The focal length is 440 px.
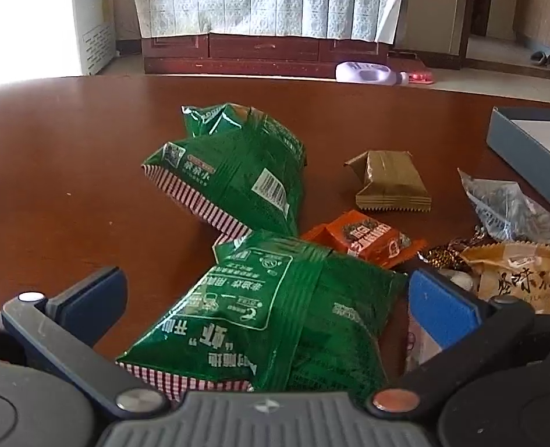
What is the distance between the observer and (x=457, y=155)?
462 millimetres

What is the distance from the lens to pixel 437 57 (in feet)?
7.861

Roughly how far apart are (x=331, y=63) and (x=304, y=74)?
0.150m

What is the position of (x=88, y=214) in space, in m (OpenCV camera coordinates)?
(-0.171, -0.005, 0.376)

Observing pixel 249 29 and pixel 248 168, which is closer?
pixel 248 168

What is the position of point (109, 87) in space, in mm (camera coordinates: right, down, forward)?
(-267, -213, 637)

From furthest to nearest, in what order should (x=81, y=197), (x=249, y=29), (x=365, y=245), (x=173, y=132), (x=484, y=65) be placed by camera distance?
1. (x=484, y=65)
2. (x=249, y=29)
3. (x=173, y=132)
4. (x=81, y=197)
5. (x=365, y=245)

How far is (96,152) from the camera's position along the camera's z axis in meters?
0.469

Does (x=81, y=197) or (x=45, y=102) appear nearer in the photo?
(x=81, y=197)

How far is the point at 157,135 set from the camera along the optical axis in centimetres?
50.1

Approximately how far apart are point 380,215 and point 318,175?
87 millimetres

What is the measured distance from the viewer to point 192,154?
300 mm

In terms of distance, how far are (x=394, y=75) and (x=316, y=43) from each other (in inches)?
16.38

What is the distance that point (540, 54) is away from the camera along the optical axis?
279.7 cm

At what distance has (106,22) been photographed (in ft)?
7.059

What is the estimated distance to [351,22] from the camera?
1898 millimetres

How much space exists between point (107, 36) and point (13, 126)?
1.985 m
